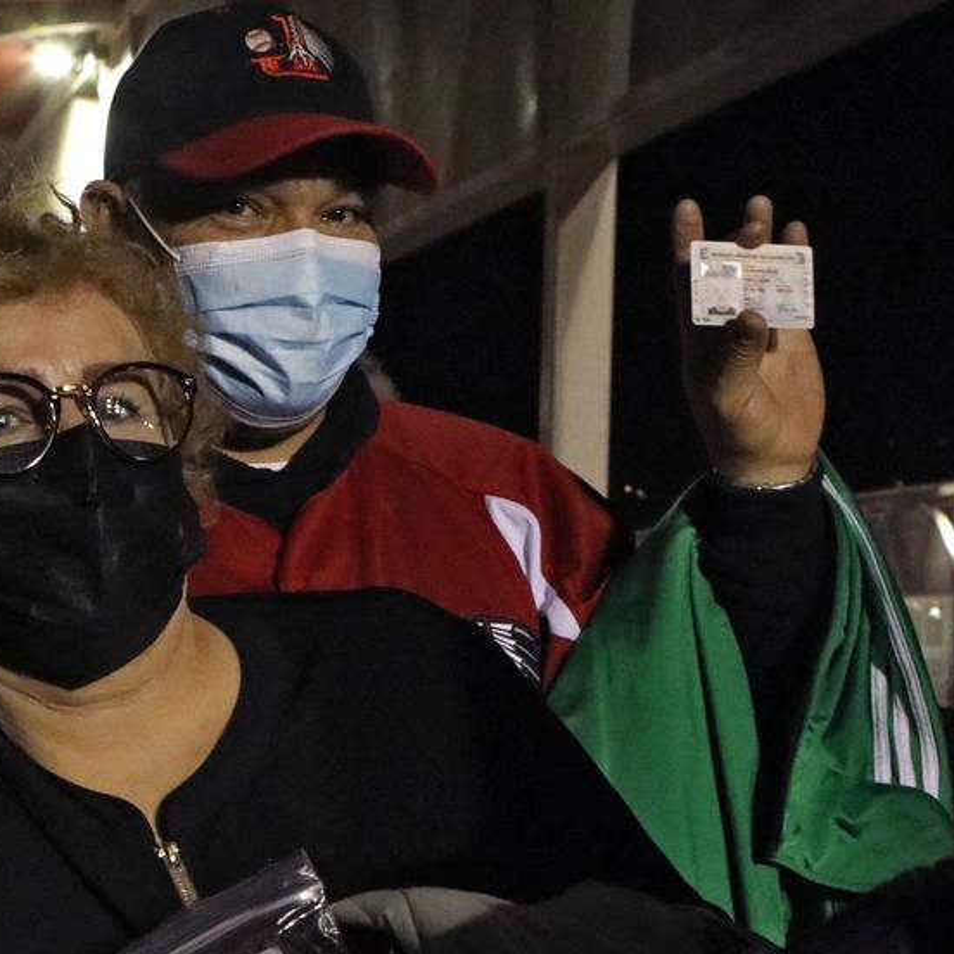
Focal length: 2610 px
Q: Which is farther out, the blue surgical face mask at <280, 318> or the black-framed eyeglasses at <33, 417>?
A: blue surgical face mask
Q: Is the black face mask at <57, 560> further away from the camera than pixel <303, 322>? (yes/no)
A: no
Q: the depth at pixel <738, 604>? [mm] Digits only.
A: 1591
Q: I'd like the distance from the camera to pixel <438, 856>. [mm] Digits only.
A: 1404
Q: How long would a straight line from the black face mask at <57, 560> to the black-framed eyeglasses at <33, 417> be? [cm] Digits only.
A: 8.0
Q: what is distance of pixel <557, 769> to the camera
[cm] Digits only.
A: 144.4
